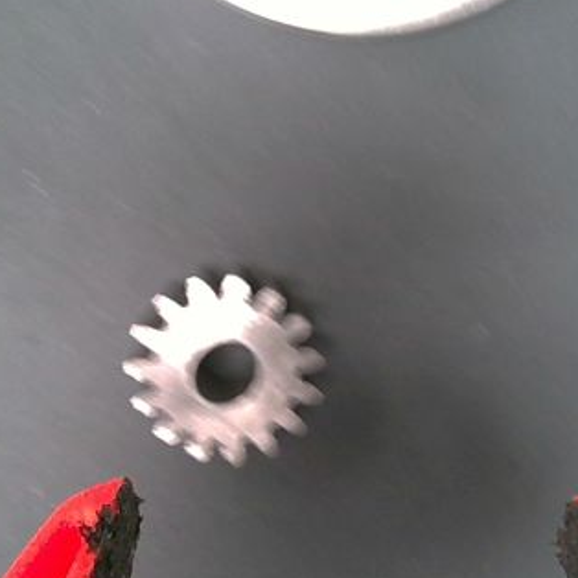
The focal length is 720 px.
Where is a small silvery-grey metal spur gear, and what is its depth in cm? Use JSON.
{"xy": [238, 323], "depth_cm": 15.8}
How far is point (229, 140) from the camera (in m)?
0.167
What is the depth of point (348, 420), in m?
0.183
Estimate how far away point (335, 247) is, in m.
0.173
